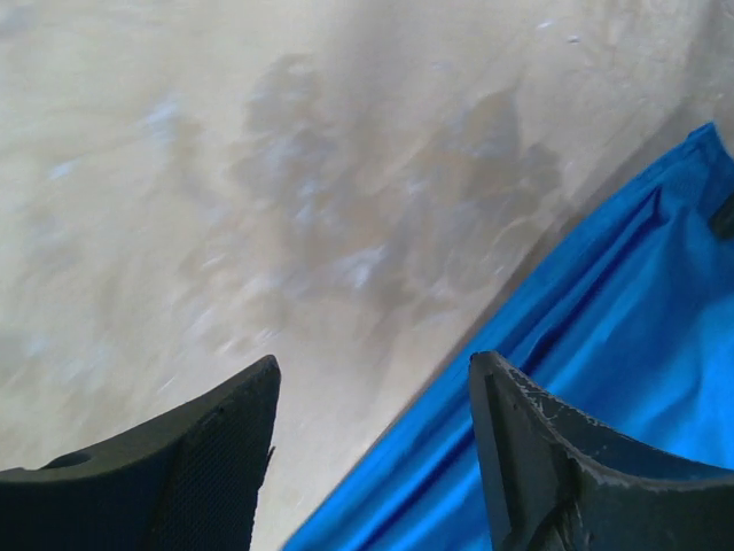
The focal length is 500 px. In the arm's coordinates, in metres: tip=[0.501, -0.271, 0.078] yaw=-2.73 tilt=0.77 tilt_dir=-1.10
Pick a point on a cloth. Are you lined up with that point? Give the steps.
Cloth: at (651, 303)
Spot straight below the gripper: (395, 332)
Offset right in the picture ≈ 0.103 m
Offset up in the picture ≈ 0.013 m
Picture right, in the arm's axes = (cos(yaw), sin(yaw)) = (cos(-2.73), sin(-2.73)) = (-0.916, -0.400)
Picture up, in the arm's axes = (-sin(yaw), cos(yaw)) = (0.400, -0.916)
Move = offset right × picture right + offset up × picture up = 0.103 × (-0.916, -0.400) + 0.013 × (0.400, -0.916) = (-0.089, -0.053) m
New position = tip + move = (0.501, -0.271) + (-0.089, -0.053) = (0.412, -0.324) m
Distance to move = √((-0.089)² + (-0.053)²) = 0.104 m
Lined up (within 0.02 m)? 0.104 ≥ 0.02, so no
